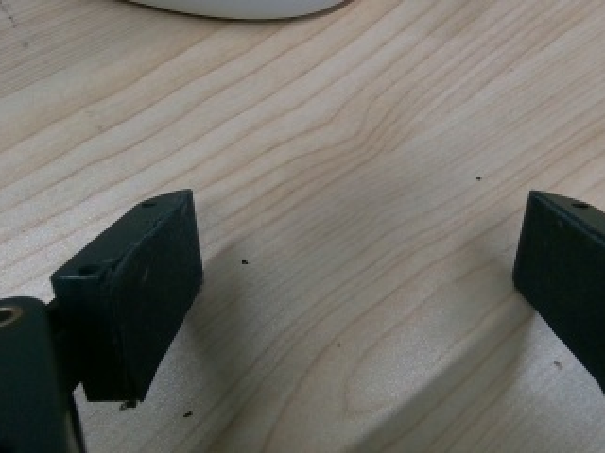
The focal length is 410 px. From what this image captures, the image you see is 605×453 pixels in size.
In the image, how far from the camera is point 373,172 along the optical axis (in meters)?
0.113

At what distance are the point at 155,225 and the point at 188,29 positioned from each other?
0.297ft

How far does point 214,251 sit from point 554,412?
3.41 inches

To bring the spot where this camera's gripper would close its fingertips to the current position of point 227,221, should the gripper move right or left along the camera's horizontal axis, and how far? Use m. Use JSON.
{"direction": "left", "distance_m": 0.032}

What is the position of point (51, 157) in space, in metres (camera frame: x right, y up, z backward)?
(-0.070, 0.019, -0.120)

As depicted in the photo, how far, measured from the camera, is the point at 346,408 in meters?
0.089

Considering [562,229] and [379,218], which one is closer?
[562,229]

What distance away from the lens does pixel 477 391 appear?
0.088 meters

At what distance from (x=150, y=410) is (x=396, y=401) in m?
0.054

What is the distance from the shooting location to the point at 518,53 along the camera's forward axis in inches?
5.05

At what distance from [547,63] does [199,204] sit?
117 mm

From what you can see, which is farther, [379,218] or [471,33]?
[471,33]

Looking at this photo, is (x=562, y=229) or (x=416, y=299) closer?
(x=562, y=229)

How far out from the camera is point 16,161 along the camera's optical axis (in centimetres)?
12.0

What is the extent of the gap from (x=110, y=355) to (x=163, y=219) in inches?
1.02

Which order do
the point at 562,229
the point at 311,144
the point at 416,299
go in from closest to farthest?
the point at 562,229, the point at 416,299, the point at 311,144

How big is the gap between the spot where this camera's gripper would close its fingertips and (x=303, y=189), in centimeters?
1.4

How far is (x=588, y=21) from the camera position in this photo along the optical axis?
13.3 centimetres

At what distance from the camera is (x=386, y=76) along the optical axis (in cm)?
12.7

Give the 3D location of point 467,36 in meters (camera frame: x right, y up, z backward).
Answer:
(0.055, 0.063, -0.132)

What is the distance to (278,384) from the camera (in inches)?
3.60

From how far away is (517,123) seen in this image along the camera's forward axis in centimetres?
11.7

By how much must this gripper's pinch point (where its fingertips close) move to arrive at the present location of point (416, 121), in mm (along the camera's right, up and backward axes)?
(22, 26, -12)

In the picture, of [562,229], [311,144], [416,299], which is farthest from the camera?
[311,144]

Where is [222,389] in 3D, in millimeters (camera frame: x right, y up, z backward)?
(-18, -36, -92)

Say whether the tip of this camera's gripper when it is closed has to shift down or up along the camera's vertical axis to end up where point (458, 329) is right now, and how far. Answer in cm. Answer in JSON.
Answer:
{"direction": "down", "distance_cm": 2.9}
